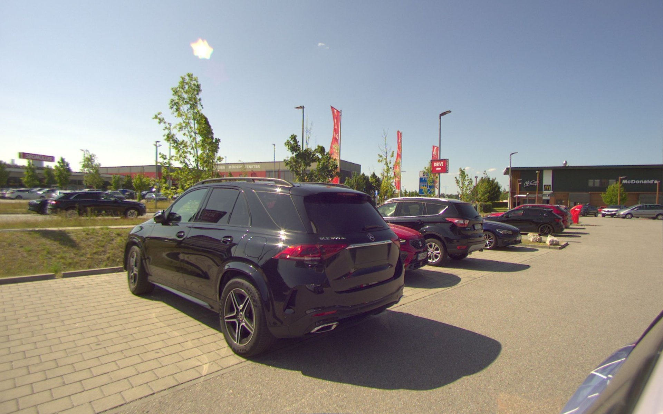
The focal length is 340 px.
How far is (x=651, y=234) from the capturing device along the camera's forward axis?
60.4 feet

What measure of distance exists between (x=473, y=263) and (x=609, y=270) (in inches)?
120

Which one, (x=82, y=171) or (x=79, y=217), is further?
(x=82, y=171)

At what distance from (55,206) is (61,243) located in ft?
29.3

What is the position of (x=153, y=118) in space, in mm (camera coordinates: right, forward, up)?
(-5908, 11685, 2783)

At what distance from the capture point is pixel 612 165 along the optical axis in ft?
227

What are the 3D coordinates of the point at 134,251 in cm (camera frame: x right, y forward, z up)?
(-307, 547, -75)

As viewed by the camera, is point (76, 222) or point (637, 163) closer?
point (76, 222)

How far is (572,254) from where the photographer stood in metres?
11.0

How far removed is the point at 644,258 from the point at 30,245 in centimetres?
1901

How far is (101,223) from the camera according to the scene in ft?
54.6

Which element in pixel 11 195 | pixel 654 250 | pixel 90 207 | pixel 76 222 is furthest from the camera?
pixel 11 195

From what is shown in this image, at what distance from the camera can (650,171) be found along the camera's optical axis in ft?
223

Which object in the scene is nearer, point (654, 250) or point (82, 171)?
point (654, 250)

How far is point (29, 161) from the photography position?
175 ft

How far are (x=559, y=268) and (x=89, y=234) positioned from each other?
49.8ft

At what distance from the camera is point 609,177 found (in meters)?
70.8

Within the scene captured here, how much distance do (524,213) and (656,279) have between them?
38.7ft

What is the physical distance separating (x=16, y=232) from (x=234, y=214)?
41.3 ft

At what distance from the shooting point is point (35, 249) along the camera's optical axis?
1091cm

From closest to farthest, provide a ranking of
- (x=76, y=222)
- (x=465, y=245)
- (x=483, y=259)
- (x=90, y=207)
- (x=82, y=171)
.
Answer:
(x=465, y=245) < (x=483, y=259) < (x=76, y=222) < (x=90, y=207) < (x=82, y=171)

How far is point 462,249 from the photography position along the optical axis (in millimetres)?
8288

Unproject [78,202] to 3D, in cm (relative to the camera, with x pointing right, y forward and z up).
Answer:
(-1401, 1932, 1)
